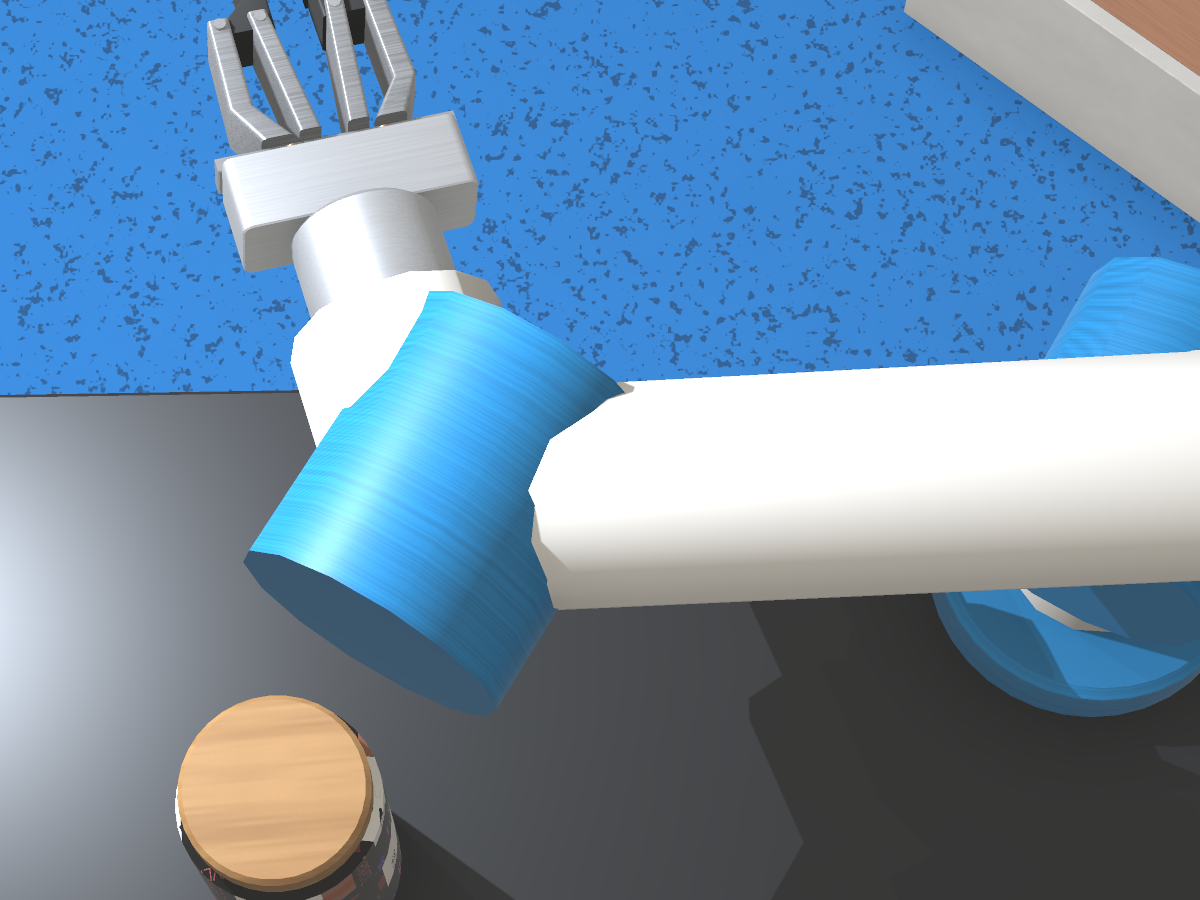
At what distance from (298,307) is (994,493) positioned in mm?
1193

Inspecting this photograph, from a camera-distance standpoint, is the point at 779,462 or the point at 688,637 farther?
the point at 688,637

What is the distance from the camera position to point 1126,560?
0.937 m

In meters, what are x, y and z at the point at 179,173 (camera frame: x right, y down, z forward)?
(-0.304, -0.200, 2.101)

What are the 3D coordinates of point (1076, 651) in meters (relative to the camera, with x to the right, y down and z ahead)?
(0.191, 0.081, 1.167)

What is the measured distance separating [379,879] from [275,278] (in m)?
1.022

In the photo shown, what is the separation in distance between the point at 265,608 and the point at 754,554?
1.070 ft

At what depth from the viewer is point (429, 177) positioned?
1029mm

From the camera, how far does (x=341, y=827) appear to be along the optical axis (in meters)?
1.033

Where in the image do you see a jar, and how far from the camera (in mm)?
[286, 806], 1036 mm

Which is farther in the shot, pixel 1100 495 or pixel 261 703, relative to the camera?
pixel 261 703

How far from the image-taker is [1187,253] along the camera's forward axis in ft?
6.842

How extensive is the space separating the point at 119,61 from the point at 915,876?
1166 millimetres

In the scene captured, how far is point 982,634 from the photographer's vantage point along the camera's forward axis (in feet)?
3.837

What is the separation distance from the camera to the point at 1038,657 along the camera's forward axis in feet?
3.825

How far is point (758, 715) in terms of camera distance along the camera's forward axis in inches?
46.97

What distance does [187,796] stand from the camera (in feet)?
3.401

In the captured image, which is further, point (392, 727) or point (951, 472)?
point (392, 727)
